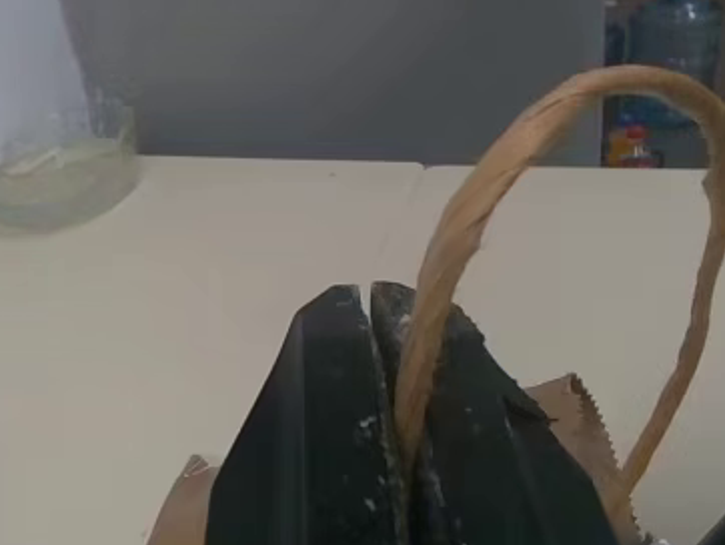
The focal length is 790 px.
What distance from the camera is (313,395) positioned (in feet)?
0.222

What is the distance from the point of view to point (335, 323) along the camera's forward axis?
0.253 feet

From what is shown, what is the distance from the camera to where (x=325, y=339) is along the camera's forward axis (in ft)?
0.244

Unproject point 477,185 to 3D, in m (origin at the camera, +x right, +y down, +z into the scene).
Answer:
(0.010, -0.008, 0.070)

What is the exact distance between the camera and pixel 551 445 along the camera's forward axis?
66mm

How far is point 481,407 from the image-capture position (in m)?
0.068

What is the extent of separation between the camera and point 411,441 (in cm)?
6.6

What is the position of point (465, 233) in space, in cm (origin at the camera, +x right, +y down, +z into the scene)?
(0.9, -0.3, 7.1)

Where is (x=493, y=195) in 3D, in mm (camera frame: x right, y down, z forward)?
(11, -7, 70)

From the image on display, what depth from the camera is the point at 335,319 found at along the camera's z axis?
0.256 feet

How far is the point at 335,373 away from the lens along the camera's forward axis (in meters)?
0.070

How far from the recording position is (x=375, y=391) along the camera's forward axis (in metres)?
0.069
